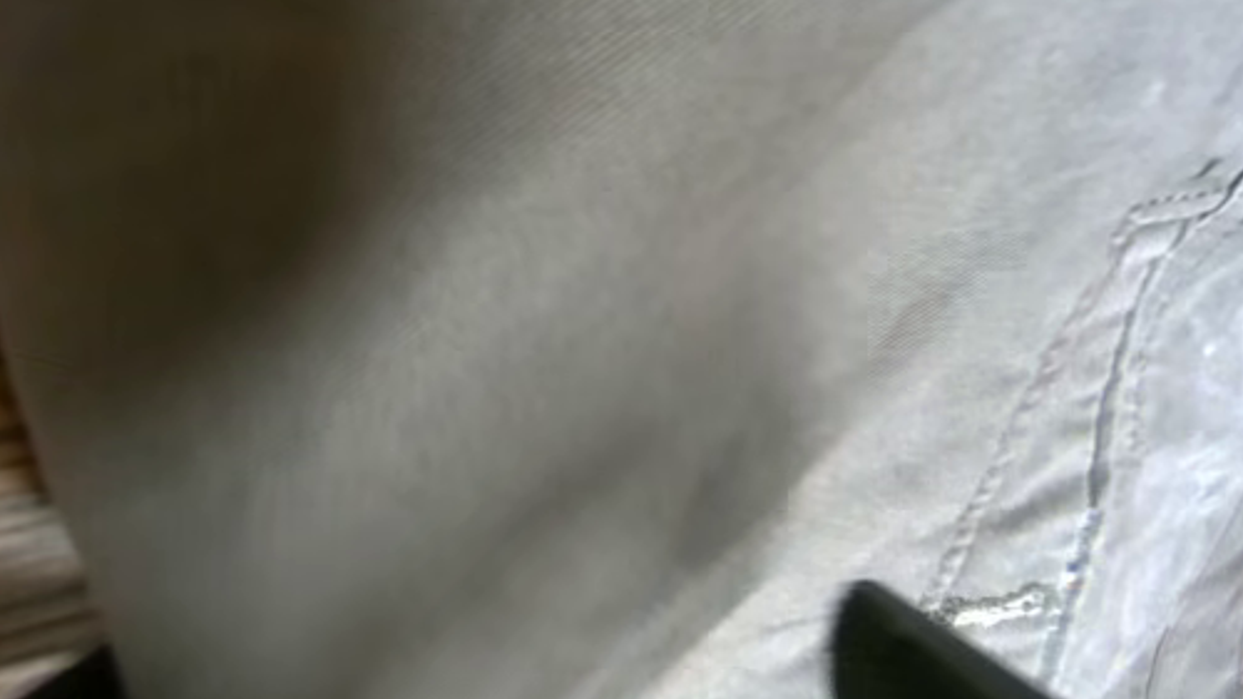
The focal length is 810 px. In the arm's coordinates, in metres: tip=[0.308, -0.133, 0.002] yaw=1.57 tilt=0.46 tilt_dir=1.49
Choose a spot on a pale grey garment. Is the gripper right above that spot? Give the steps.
Pale grey garment: at (652, 249)
Spot straight below the gripper: (491, 523)
Offset right in the picture ≈ 0.022 m
Offset up in the picture ≈ 0.036 m
Picture right, in the arm's axes = (cos(yaw), sin(yaw)) = (cos(1.57), sin(1.57)) = (0.001, 1.000)
Picture up, in the arm's axes = (-sin(yaw), cos(yaw)) = (-1.000, 0.001)
Move = offset right · picture right + offset up · picture up = 0.022 · (0.001, 1.000) + 0.036 · (-1.000, 0.001) = (-0.036, 0.022) m
Target = tip + move = (0.308, -0.133) + (-0.036, 0.022) = (0.272, -0.111) m
Distance to move = √((-0.036)² + 0.022²) = 0.042 m
Lined up (within 0.02 m)? 0.042 ≥ 0.02, so no
